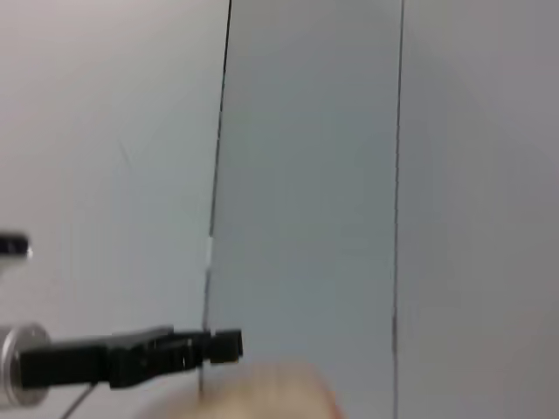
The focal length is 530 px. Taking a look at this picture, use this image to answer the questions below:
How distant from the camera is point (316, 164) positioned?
2.851ft

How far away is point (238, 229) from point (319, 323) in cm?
25.7

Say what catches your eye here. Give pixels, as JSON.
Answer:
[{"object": "bag", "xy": [263, 394]}]

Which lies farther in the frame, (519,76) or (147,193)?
(147,193)

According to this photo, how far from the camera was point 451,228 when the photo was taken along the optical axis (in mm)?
702

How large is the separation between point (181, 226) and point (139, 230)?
0.08 meters

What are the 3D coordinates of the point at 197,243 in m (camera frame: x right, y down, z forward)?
(-0.167, 0.063, 1.010)

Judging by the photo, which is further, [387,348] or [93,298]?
[93,298]

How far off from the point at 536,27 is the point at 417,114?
180 mm

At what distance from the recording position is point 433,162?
73.2 cm

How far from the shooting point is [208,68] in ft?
3.41

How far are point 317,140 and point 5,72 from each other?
487mm

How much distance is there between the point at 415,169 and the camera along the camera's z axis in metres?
0.75

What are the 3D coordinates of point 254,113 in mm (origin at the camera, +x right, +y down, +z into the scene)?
(-58, -182, 990)

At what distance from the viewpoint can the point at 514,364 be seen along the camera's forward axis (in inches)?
24.76

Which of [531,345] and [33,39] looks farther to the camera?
[33,39]

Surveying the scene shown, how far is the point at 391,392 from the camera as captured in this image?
72.1 centimetres

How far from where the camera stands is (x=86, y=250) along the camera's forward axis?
34.27 inches
